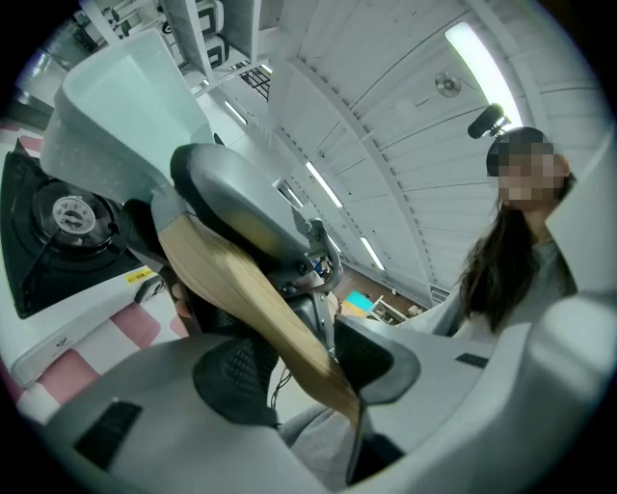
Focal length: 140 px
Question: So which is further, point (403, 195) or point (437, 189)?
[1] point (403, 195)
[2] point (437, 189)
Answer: 1

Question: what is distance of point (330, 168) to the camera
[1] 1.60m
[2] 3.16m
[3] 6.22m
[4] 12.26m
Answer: 2

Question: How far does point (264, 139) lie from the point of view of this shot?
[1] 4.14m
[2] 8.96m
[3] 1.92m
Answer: 1

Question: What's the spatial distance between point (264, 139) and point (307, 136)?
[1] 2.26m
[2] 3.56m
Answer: 1

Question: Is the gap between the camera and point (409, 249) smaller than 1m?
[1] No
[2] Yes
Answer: 1

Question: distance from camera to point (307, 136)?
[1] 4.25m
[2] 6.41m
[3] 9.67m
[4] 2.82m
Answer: 4

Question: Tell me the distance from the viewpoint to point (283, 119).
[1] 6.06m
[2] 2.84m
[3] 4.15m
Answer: 2

